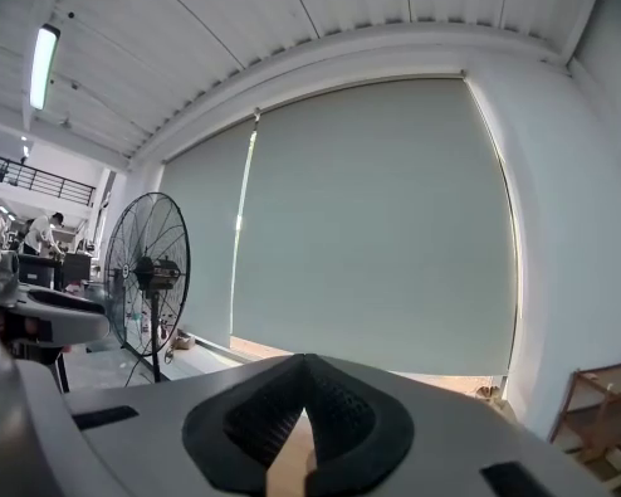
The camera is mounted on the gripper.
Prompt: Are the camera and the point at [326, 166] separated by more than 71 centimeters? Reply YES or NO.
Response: YES

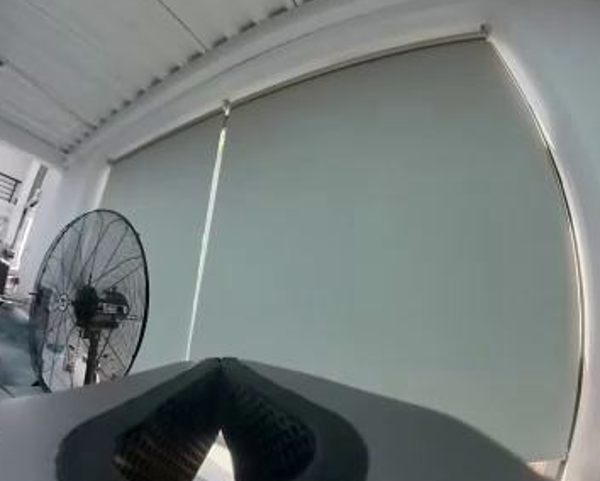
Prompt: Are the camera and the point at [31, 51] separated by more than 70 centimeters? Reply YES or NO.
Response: YES

